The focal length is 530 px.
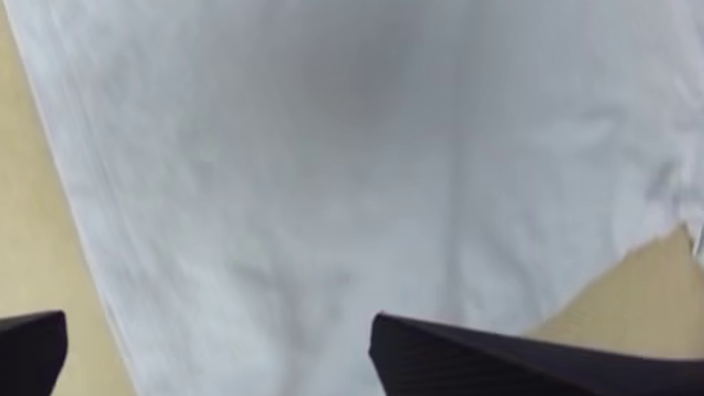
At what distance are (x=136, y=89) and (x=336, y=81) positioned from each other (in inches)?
3.68

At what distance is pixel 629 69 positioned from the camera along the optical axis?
36.5 centimetres

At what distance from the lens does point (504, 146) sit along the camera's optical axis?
0.951ft

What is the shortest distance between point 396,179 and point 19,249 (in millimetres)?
173

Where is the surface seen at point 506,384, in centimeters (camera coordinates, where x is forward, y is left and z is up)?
(6.9, -2.3, -2.6)

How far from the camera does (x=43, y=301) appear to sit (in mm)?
181

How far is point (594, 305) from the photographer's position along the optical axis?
1.022 ft

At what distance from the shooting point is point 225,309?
0.213 m

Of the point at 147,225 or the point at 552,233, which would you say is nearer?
the point at 147,225

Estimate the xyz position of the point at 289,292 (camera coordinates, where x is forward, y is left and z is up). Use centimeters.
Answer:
(22.6, 2.6, -4.1)

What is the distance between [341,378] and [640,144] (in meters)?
0.284

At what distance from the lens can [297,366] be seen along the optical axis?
8.78 inches

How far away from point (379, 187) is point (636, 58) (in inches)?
10.81

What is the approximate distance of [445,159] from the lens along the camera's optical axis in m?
0.270

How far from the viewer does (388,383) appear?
105mm

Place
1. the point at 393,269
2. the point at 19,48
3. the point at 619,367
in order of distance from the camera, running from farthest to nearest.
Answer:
the point at 393,269, the point at 19,48, the point at 619,367

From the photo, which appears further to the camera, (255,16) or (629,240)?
(629,240)

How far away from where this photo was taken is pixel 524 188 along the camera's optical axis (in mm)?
293

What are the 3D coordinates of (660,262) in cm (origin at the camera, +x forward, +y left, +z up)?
(35.3, -24.1, -4.8)

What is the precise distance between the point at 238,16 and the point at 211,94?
1.62 inches

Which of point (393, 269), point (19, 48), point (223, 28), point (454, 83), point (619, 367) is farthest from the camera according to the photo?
point (454, 83)

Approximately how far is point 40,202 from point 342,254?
0.436ft

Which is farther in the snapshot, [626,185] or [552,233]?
[626,185]
